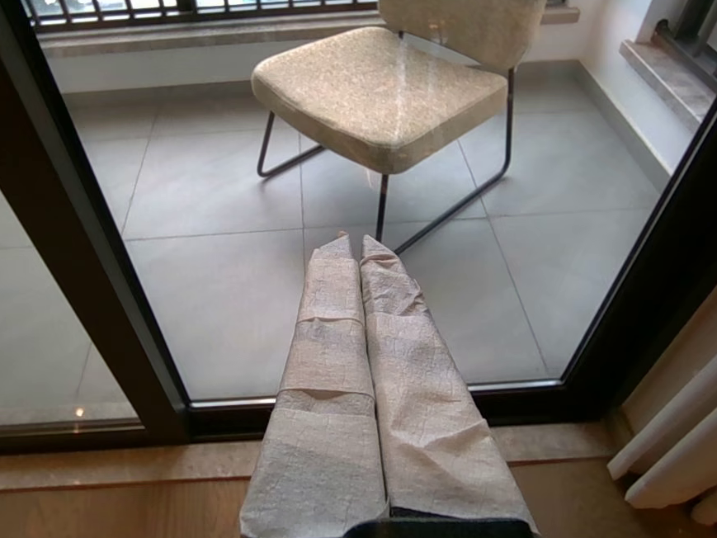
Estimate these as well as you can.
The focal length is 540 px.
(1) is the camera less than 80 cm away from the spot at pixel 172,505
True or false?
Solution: false
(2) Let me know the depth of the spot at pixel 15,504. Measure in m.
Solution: ~1.091 m
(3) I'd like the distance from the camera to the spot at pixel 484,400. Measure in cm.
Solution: ~123.4 cm
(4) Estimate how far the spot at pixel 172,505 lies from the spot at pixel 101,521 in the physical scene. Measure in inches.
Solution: ~5.9 in
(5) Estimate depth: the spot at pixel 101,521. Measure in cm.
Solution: ~107.6 cm
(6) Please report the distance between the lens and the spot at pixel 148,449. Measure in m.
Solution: ~1.186 m
